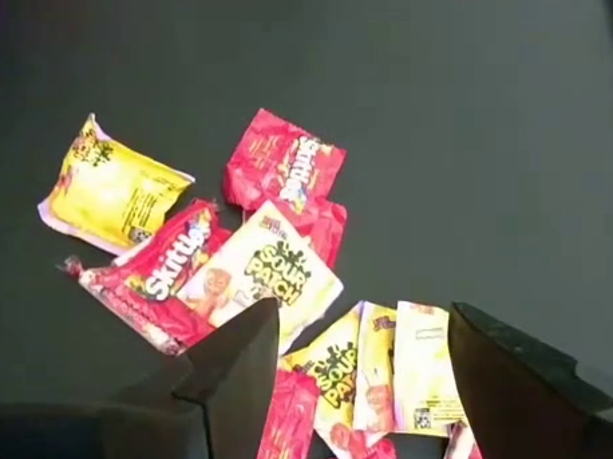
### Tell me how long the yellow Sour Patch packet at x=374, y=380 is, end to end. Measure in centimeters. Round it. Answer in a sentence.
The estimated length of the yellow Sour Patch packet at x=374, y=380 is 8 cm.

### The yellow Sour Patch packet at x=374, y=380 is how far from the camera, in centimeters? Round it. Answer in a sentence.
The yellow Sour Patch packet at x=374, y=380 has a depth from the camera of 28 cm.

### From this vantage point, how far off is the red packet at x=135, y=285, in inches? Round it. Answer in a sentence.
The estimated depth of the red packet at x=135, y=285 from the camera is 10 in.

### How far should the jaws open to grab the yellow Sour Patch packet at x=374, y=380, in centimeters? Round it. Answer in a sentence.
The span of the yellow Sour Patch packet at x=374, y=380 from edge to edge is 2 cm.

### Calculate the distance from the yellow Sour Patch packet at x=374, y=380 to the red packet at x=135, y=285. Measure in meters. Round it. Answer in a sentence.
Measured in 3D, the distance from the yellow Sour Patch packet at x=374, y=380 to the red packet at x=135, y=285 is 0.16 m.

